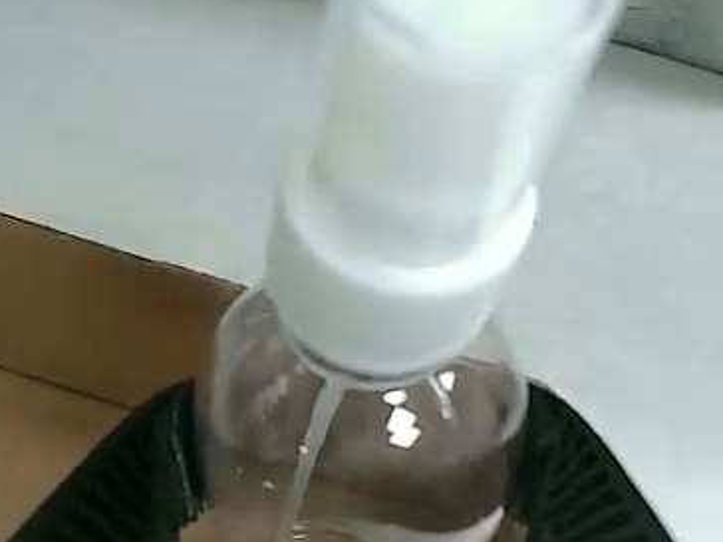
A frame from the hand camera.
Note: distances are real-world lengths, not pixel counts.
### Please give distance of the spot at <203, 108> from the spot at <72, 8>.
It comes to 66 millimeters.

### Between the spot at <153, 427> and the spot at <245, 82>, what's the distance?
About 191 millimeters, straight-line.

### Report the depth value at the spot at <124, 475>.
Close to 113 millimeters.

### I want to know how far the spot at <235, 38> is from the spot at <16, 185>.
Best guess: 96 millimeters.

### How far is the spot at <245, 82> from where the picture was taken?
About 296 millimeters.

